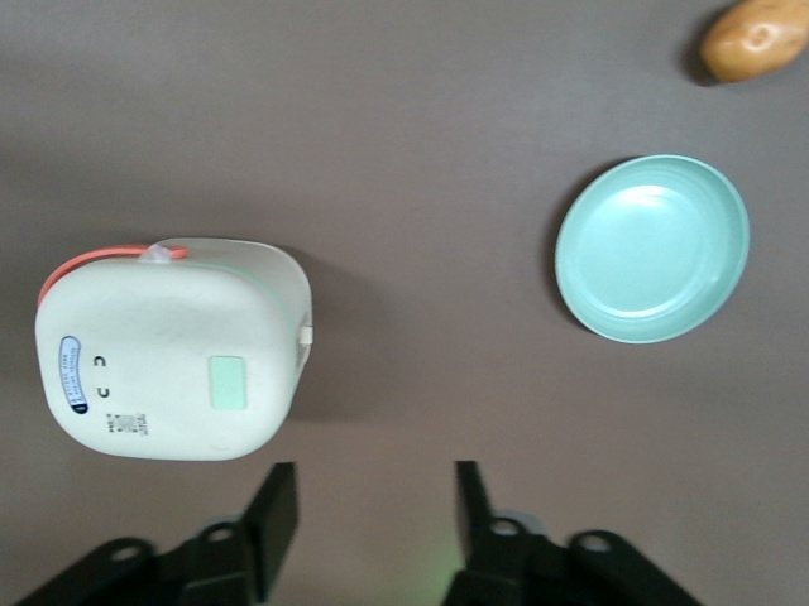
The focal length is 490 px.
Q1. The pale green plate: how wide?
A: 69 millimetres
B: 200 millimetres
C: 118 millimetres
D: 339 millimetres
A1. B

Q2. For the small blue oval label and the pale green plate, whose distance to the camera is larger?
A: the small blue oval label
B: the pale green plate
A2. B

